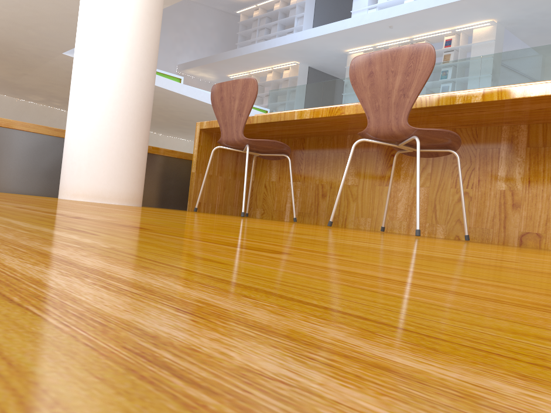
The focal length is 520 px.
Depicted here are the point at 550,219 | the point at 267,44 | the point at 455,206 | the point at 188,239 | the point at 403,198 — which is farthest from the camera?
the point at 267,44

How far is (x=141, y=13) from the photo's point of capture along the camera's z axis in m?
2.69

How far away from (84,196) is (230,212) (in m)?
1.25

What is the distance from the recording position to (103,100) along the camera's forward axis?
103 inches

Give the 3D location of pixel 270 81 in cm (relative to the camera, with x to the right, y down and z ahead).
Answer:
(-15, -350, 1448)

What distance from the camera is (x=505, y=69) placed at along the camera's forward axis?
851 cm

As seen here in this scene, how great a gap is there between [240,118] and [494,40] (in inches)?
347

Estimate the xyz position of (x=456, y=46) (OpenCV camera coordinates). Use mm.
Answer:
(3622, -3206, 10356)

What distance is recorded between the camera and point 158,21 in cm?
281

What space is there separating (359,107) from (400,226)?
703mm

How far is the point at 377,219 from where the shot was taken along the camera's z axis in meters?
2.89

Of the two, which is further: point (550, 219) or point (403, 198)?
point (403, 198)

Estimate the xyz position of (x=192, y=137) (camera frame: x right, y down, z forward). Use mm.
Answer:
(-2465, -2073, 15545)

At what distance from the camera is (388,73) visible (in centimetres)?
195

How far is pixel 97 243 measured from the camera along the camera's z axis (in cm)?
24

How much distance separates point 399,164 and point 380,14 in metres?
8.50

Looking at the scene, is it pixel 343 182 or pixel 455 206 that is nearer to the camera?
pixel 343 182

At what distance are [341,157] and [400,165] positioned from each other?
43 centimetres

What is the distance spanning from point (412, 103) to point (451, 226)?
2.95ft

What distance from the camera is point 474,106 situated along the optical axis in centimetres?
211

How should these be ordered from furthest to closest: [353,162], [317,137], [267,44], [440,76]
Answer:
[267,44] > [440,76] > [317,137] > [353,162]

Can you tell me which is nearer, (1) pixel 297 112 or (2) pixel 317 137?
(1) pixel 297 112

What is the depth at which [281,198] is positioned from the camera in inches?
137
